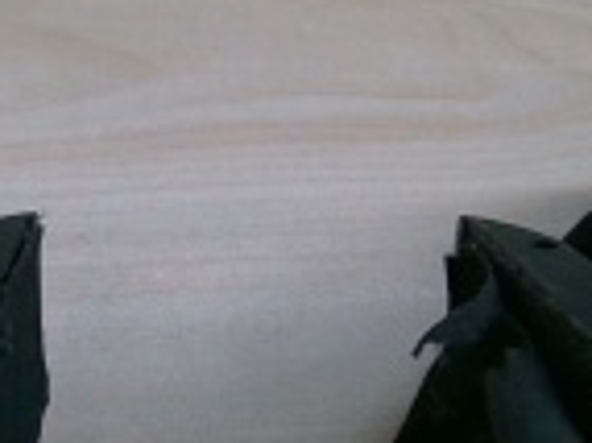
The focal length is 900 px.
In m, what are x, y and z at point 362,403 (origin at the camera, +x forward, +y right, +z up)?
(0.156, 0.011, -0.031)

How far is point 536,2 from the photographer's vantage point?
0.727ft

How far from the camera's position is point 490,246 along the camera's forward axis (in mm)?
102

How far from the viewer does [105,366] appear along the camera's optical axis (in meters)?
0.14

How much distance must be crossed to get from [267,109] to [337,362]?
54 millimetres

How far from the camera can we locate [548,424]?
8.0cm

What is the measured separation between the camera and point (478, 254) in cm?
10.3

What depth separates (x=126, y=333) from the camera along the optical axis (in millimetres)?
149

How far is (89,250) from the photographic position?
0.15m

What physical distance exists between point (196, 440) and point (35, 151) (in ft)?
0.20

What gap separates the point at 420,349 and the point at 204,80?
0.227 ft

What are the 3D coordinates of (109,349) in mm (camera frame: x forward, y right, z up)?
(146, -31, -21)

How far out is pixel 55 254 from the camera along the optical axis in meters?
0.15

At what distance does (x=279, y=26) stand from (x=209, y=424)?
0.09m

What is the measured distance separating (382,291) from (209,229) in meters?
0.03

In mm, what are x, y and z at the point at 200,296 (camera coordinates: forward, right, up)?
(157, -17, -13)

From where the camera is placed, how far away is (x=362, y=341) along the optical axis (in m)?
0.16
